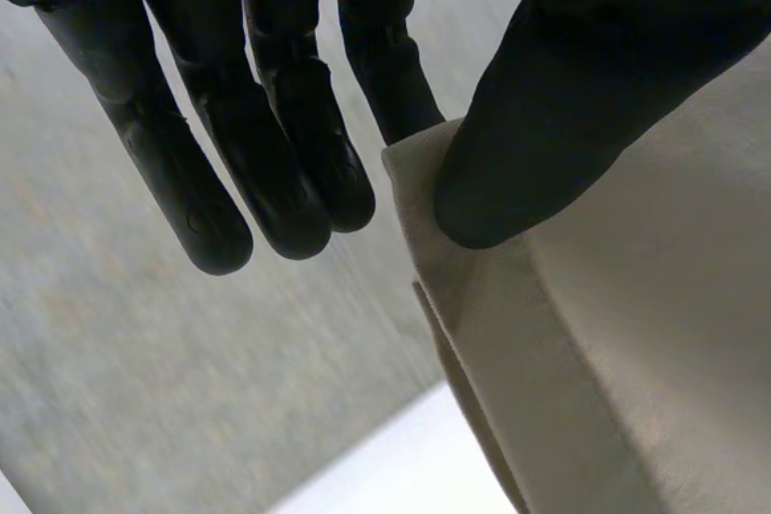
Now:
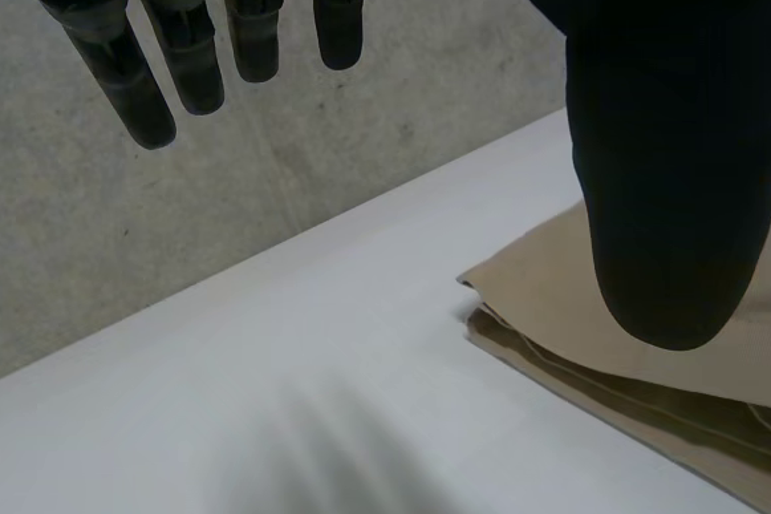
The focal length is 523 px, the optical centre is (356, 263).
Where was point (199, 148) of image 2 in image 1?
[337, 336]
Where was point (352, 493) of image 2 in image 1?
out of view
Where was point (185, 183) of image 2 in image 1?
[330, 367]
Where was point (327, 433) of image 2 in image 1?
out of view
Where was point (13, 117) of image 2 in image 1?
[201, 343]
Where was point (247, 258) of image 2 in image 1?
[387, 420]
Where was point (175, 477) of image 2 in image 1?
out of view
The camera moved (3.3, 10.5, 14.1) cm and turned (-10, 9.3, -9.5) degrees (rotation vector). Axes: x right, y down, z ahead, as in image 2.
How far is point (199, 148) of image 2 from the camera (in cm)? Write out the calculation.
Match in image 1: (337, 336)
Lens distortion: small
Without the rotation = (337, 336) rotated by (10, -9.3, 9.5) degrees = (247, 234)
Parallax in y = 234 - 148 = 86 px
Pixels from centre = 234 - 263 = -29 px
Depth = (focal length * move down - pixels from centre * move ahead) / parallax = (523 * 10.5 - (-29) * 14.1) / 86 = (5491.5 - (-408.9)) / 86 = 5900.4 / 86 = 68.6 cm
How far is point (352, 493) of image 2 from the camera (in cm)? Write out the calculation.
Match in image 1: out of view, so can't triangulate
Depth ≈ 30.5 cm
